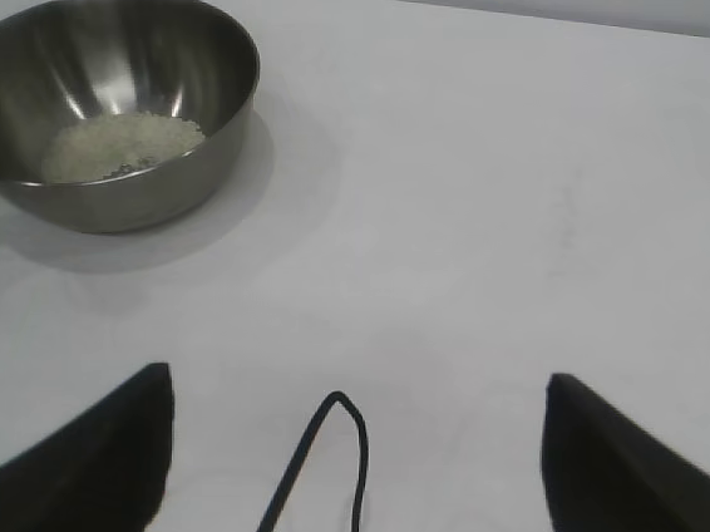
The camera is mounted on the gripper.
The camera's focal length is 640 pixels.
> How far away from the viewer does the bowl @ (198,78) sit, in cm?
39.5
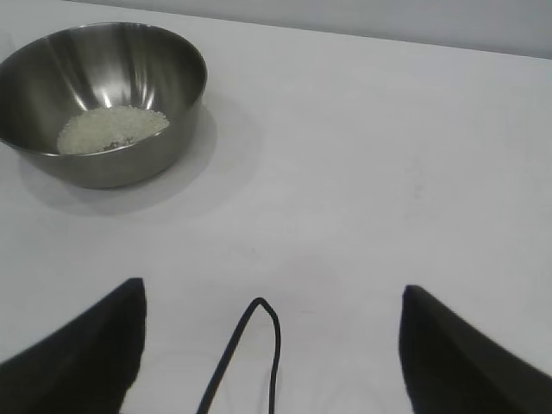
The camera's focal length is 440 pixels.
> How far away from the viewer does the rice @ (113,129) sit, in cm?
39.0
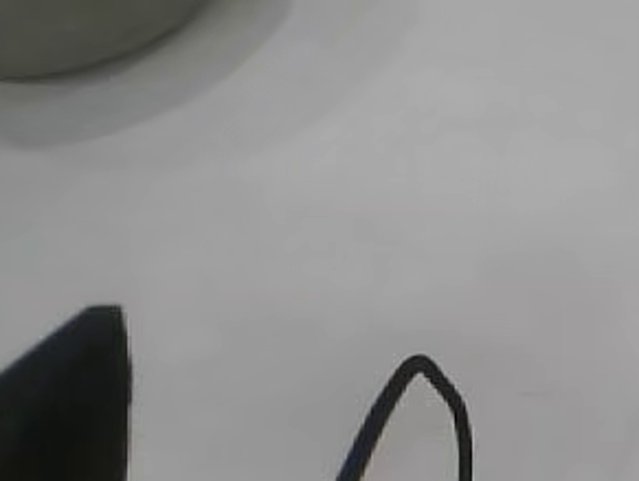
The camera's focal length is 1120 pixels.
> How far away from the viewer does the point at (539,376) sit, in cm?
29.2
